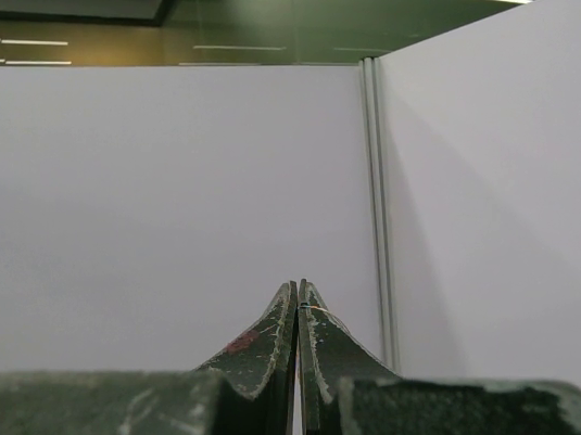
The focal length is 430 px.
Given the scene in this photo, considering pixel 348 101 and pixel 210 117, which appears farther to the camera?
pixel 348 101

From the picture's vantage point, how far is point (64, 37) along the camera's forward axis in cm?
306.2

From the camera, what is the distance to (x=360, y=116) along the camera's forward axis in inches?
36.67

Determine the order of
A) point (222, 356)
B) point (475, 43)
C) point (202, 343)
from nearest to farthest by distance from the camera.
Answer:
1. point (222, 356)
2. point (475, 43)
3. point (202, 343)

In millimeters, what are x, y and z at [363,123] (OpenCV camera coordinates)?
(160, -206, 934)

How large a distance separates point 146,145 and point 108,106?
0.288 feet

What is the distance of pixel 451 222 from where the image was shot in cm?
78.7

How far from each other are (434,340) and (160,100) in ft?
2.357

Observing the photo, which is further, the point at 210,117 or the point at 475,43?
the point at 210,117

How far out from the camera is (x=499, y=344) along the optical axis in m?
0.718

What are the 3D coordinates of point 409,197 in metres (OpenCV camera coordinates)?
(0.251, -0.040, 0.884)

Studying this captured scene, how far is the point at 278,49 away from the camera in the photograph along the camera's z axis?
78.52 inches

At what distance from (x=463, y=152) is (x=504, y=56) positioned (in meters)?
0.166

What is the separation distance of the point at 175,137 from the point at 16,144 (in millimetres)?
249

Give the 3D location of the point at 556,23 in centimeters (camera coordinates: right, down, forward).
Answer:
(36.3, -26.5, 56.8)

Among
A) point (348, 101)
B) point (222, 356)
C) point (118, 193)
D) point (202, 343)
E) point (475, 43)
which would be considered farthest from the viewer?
point (348, 101)

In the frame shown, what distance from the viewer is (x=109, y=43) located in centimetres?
316.0

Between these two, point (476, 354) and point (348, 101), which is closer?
point (476, 354)

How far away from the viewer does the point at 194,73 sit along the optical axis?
2.623 feet

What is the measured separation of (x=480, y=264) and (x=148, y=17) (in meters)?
3.185

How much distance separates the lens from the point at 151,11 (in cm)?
316.8

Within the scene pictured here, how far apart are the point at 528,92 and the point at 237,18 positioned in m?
1.995

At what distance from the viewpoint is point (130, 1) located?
10.232ft
